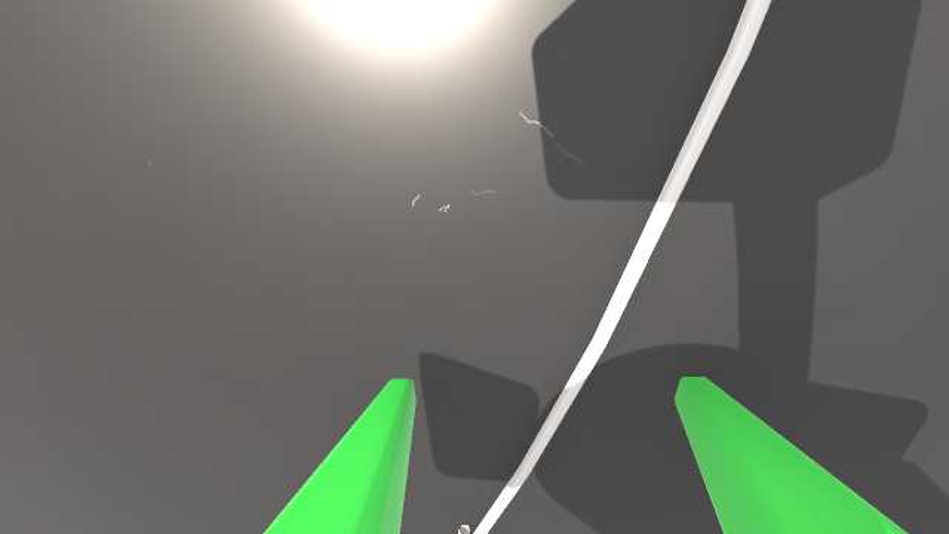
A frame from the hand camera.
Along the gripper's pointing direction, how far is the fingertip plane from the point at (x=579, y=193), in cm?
1.2 cm
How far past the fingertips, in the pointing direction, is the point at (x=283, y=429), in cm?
1.4 cm
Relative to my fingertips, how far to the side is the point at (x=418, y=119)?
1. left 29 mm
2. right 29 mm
1.
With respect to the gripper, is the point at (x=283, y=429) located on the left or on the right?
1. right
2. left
2.
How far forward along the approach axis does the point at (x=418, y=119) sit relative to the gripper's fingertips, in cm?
1.7 cm
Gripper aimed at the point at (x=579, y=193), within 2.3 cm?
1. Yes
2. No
2.
